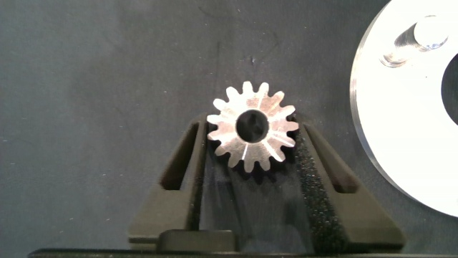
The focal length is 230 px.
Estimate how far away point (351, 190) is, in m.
0.08
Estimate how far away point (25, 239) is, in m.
0.13
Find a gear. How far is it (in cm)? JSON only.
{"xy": [253, 125], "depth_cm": 12.6}
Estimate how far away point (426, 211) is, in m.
0.13
